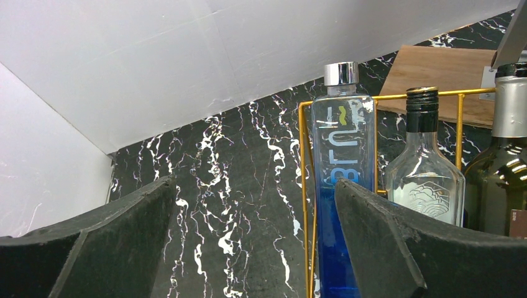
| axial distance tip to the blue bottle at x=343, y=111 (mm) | 121 |
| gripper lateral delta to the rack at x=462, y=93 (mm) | 217 to the right |
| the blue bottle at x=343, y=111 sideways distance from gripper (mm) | 87 to the right |
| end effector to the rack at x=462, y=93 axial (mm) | 144 |
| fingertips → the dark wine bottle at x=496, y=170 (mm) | 254 |
